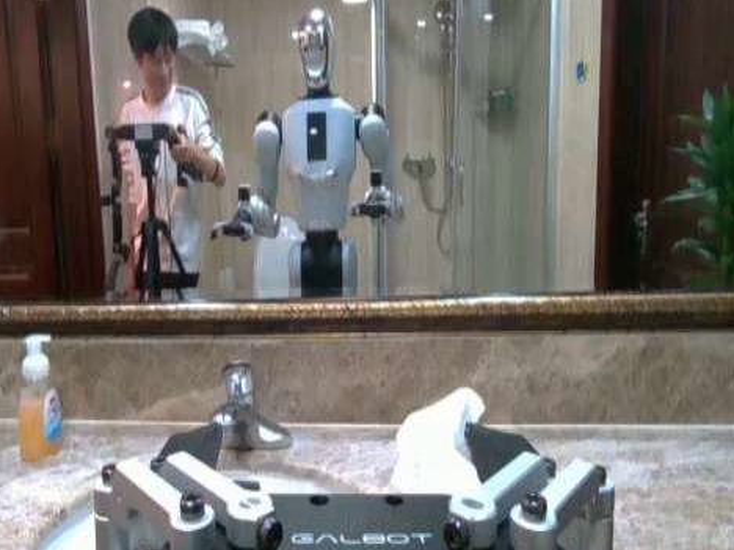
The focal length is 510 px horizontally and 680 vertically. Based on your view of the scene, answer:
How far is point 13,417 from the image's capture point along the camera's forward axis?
882 mm

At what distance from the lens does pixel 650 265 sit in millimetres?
1748

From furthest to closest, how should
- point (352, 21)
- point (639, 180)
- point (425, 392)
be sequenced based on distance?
point (352, 21), point (639, 180), point (425, 392)

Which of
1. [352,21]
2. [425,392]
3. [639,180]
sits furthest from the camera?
[352,21]

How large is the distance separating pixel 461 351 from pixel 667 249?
1125 millimetres

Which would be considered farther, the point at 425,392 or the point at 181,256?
the point at 181,256

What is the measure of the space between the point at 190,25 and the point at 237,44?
2.203 ft

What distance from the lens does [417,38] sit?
290.0cm

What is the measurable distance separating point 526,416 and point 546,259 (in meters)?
1.652

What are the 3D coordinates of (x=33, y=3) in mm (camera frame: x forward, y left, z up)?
(1897, 1330, 814)

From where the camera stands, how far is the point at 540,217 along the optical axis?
247.3cm

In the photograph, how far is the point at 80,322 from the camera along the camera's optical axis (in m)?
0.877

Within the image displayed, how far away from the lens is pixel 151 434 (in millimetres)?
843

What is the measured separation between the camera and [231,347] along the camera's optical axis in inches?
34.05

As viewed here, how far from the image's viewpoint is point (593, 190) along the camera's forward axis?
1976 millimetres

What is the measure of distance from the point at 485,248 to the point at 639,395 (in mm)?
2138

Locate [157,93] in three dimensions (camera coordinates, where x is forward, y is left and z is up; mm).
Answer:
(1902, 814, 530)

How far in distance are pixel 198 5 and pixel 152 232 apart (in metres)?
1.307

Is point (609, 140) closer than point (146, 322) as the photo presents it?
No

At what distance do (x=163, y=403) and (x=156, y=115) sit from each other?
4.268 ft

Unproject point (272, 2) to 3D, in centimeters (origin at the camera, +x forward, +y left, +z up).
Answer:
(287.2, 54.8, 117.5)

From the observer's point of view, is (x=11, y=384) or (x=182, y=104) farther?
(x=182, y=104)

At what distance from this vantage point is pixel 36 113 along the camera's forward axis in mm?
1924
